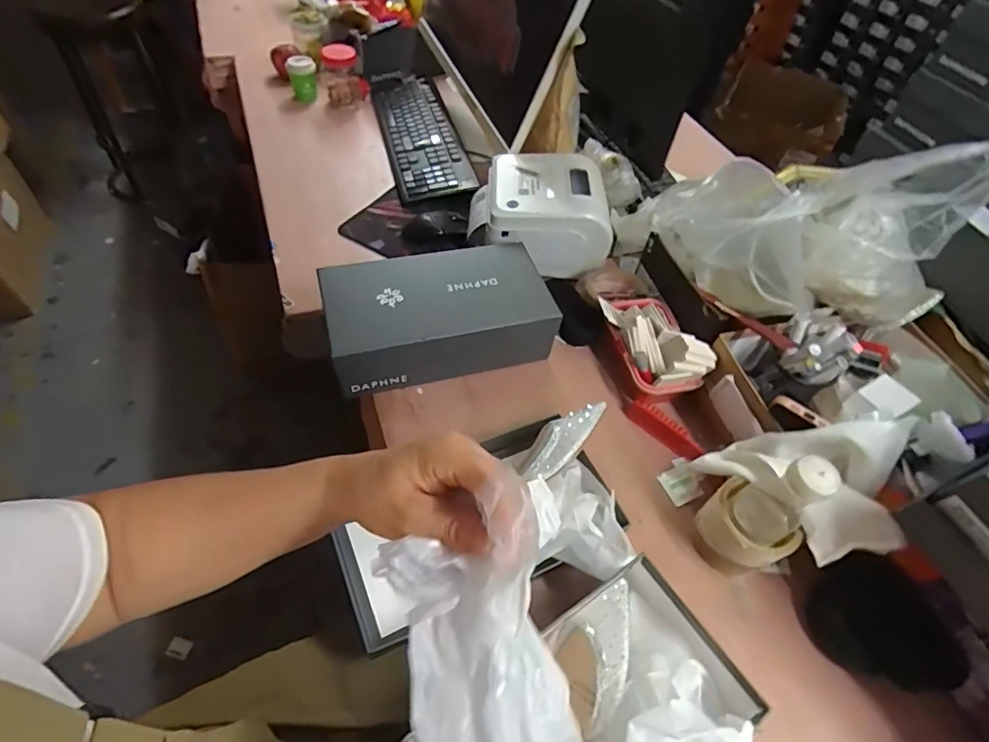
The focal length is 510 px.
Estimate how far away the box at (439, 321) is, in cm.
71.7
